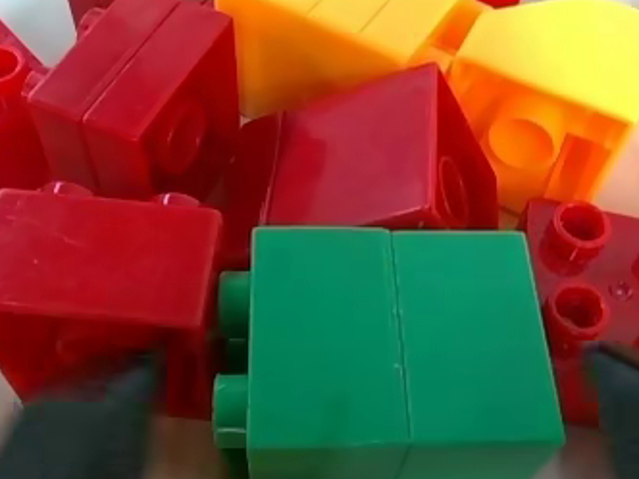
Does the photo show a green block? Yes or no? yes
What distance is the spot at (208, 233) from the camera at? [inches] No need to be exact. about 4 inches
